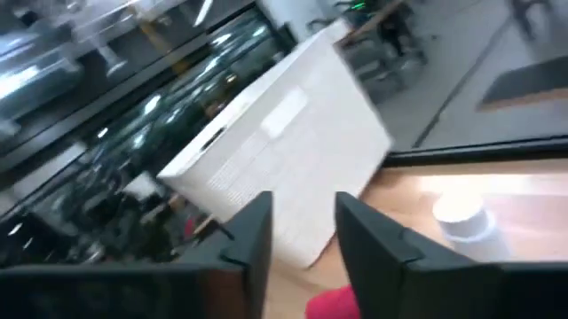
The point at [445, 98]: more than 500 centimetres from the lens or not? True or false?
False
What distance separates the point at [542, 42] from the camera?
214 centimetres
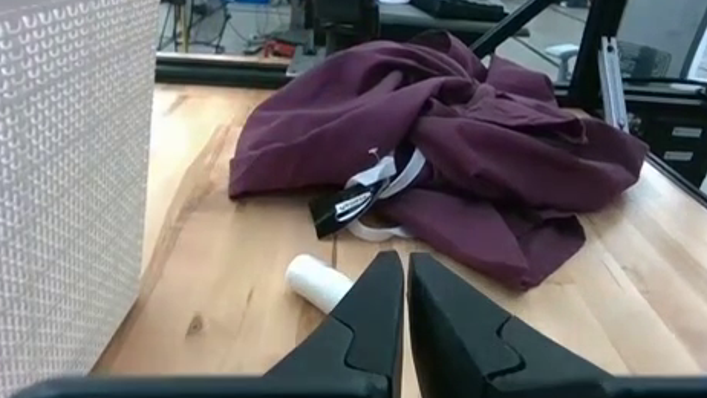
The point at [326, 239]: more than 30 centimetres from the lens or not? True or false?
True
What distance separates the point at [439, 271] from the camera?
9 centimetres
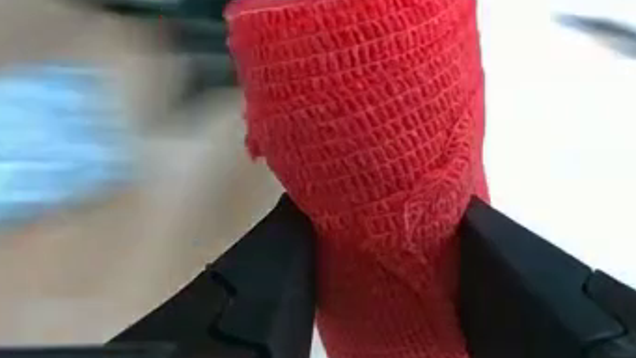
The point at [582, 192]: more than 20 centimetres from the lens or not? True or false?
True
What distance separates the point at [166, 165] from the camera?
51 centimetres
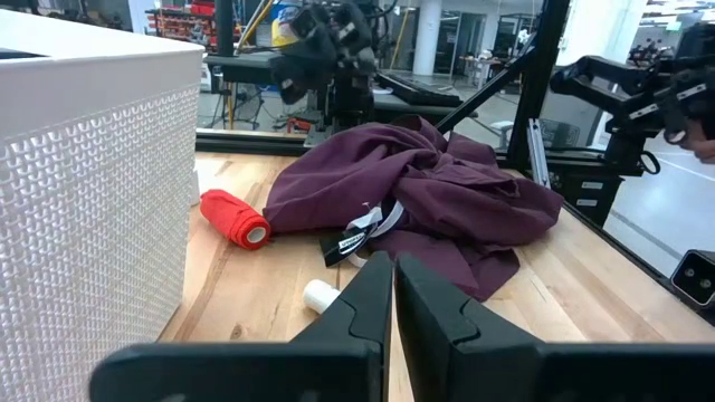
The point at [373, 181]: more than 100 centimetres from the lens or not? True or false?
False
What distance separates the point at [25, 227] from the camera?
13 centimetres
